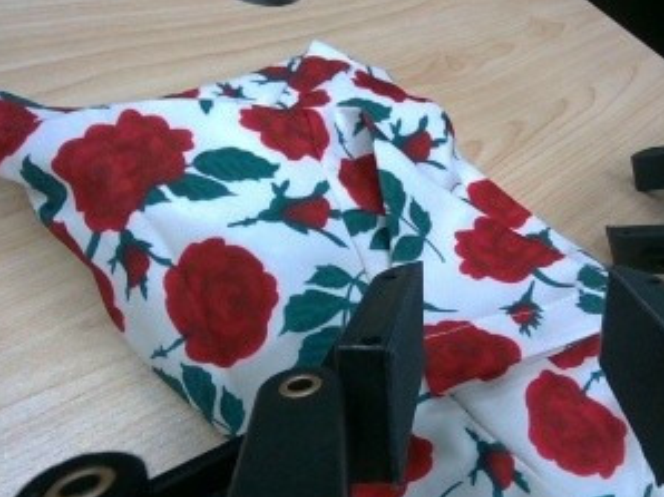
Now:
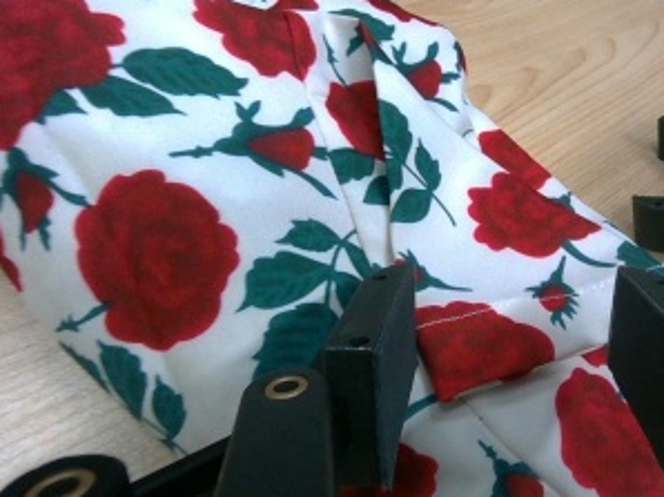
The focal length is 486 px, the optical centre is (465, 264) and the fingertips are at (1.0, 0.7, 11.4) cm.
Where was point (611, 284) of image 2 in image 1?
[571, 299]
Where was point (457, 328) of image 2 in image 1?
[444, 340]
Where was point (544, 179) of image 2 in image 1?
[525, 218]
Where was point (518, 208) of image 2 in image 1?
[495, 244]
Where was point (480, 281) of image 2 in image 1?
[464, 304]
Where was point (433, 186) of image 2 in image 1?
[425, 232]
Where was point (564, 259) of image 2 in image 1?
[533, 283]
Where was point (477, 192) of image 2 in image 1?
[462, 234]
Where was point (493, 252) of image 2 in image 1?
[475, 281]
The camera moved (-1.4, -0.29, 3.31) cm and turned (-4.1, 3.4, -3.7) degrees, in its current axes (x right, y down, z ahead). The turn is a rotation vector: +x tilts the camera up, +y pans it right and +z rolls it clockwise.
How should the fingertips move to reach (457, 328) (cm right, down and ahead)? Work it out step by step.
In image 1: (444, 340)
Lens distortion: small
Corrected for the turn = (444, 340) rotated by (4.1, -3.4, 3.7) degrees = (412, 303)
Shift in x = 412 - 457 = -45 px
Pixels from centre = 412 - 465 = -53 px
Depth = (focal length × move right - pixels from centre × move ahead) / shift = (486 × (-1.4) - (-53) × 3.31) / (-45) = (-680.4 - (-175.43)) / (-45) = -504.97 / (-45) = 11.2 cm
Right of the camera = (x - centre x) × depth / focal length = (457 - 465) × 11.2 / 486 = -0.2 cm
Down from the camera = (y - centre y) × depth / focal length = (328 - 264) × 11.2 / 486 = 1.5 cm
Offset = (right, down, depth) - fingertips = (-0.2, 1.5, 11.2) - (1.0, 0.7, 11.4) = (-1.2, 0.8, -0.2) cm
If I closed now, would that point be between the fingertips? yes
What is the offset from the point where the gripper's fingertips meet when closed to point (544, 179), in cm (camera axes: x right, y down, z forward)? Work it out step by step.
In image 1: (525, 218)
Lens distortion: small
Corrected for the turn = (525, 218) rotated by (4.1, -3.4, 3.7) degrees = (500, 186)
Shift in x = 500 - 544 = -44 px
Pixels from centre = 500 - 465 = 35 px
Depth = (focal length × move right - pixels from centre × move ahead) / shift = (486 × (-1.4) - 35 × 3.31) / (-44) = (-680.4 - 115.85) / (-44) = -796.25 / (-44) = 18.1 cm
Right of the camera = (x - centre x) × depth / focal length = (544 - 465) × 18.1 / 486 = 2.9 cm
Down from the camera = (y - centre y) × depth / focal length = (179 - 264) × 18.1 / 486 = -3.2 cm
Offset = (right, down, depth) - fingertips = (2.9, -3.2, 18.1) - (1.0, 0.7, 11.4) = (1.9, -3.9, 6.7) cm
If I closed now, would that point be between the fingertips? no
